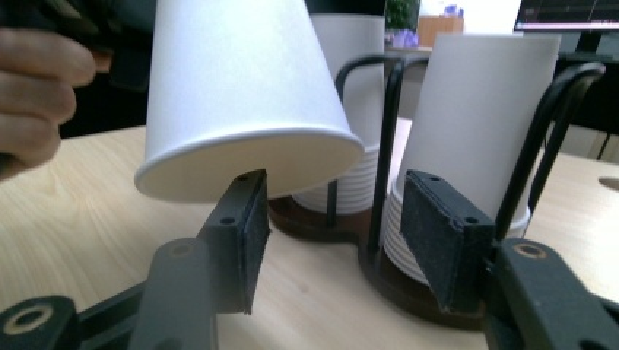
**Question:** Range to the spot at 332,325 in mm? Format: JSON
**Answer:** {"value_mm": 165}

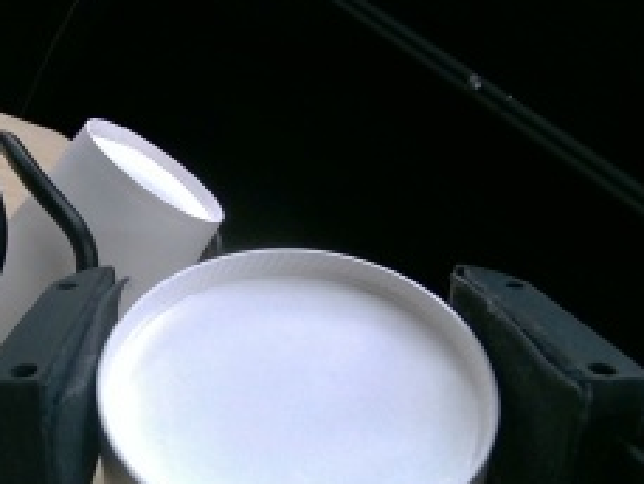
**Question:** Range to the spot at 347,184 in mm? Format: JSON
**Answer:** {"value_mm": 1150}

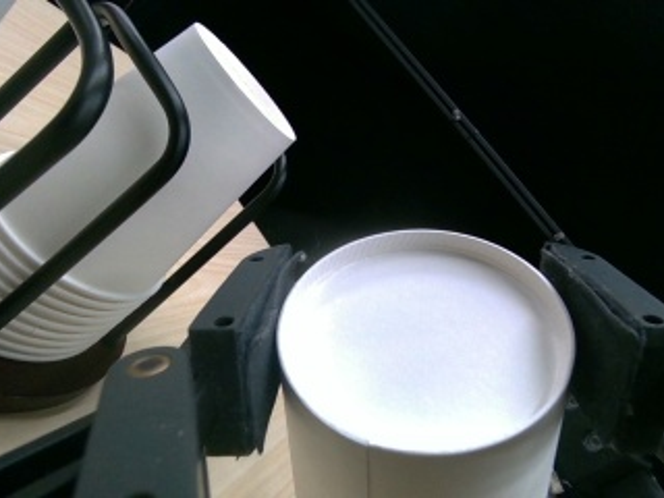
**Question:** Range to the spot at 445,102 in mm? Format: JSON
**Answer:** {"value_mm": 1038}

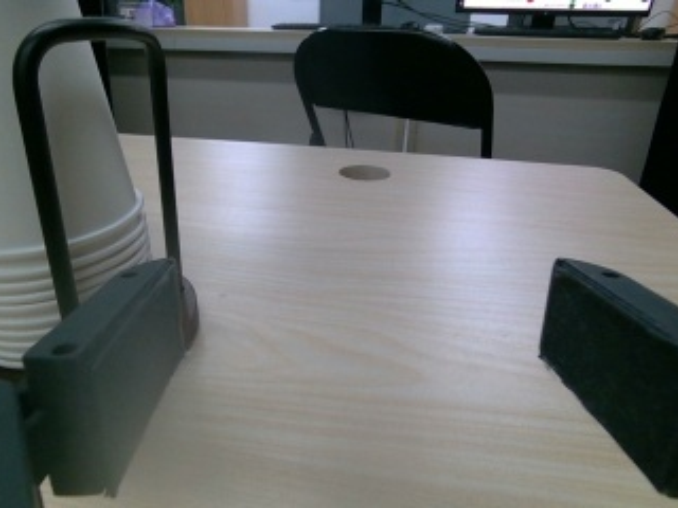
**Question:** Range to the spot at 498,102 in mm? Format: JSON
**Answer:** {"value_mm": 1400}

